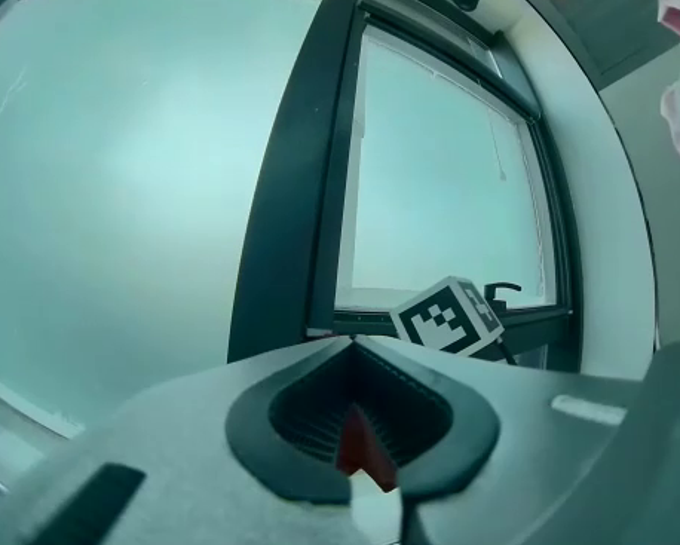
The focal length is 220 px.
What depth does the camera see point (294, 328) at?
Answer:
24.7 cm
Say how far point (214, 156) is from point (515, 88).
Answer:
129.0 cm
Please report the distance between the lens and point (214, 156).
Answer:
30.4 cm
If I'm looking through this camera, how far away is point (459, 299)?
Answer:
17.9 cm
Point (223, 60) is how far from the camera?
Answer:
29.8 cm
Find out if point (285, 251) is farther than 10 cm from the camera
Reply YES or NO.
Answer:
YES
